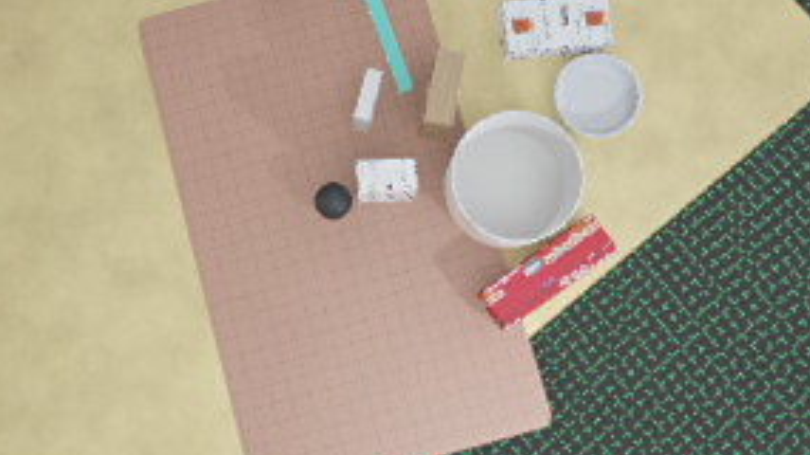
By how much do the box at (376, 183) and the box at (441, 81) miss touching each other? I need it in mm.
40 millimeters

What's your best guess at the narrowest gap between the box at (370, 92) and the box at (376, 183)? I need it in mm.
46 millimeters

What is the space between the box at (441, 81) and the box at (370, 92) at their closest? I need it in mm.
52 millimeters

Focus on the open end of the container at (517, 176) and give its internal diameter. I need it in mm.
133 millimeters

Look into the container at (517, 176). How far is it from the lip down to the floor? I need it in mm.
91 millimeters

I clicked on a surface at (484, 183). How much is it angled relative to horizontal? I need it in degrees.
0 deg

